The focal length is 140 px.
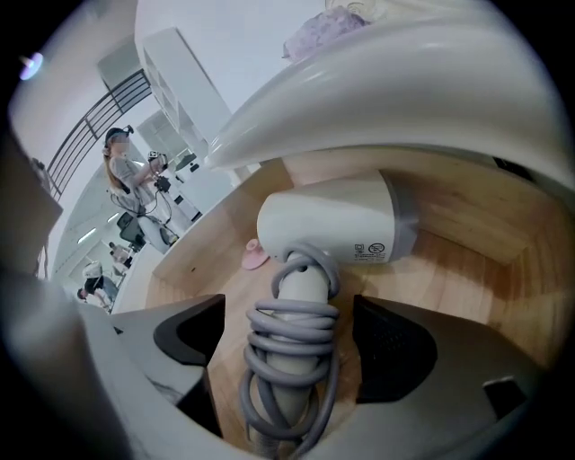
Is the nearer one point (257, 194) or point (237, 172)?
point (257, 194)

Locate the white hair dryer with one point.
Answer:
(332, 225)

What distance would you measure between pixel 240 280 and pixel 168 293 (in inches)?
4.13

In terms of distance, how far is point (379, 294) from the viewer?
0.302 feet

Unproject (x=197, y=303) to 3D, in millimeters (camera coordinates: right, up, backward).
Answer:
(-61, -50, -75)

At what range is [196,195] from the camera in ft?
2.68

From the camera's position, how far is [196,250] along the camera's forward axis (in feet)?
0.54

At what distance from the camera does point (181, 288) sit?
0.16 meters

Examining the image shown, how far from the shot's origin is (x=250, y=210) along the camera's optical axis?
0.20 meters

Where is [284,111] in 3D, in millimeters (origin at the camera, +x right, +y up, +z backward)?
(-1, 44, -42)

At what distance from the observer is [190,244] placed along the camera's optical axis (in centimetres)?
15.9

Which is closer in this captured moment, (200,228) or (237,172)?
(200,228)

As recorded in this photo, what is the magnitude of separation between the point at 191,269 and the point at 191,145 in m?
1.66

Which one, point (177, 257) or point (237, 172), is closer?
point (177, 257)

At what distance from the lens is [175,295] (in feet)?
0.48

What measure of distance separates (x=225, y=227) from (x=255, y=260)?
2.51 inches

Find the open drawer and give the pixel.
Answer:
(467, 225)

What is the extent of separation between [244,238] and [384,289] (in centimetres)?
18.9

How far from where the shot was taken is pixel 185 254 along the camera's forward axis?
15.8 centimetres
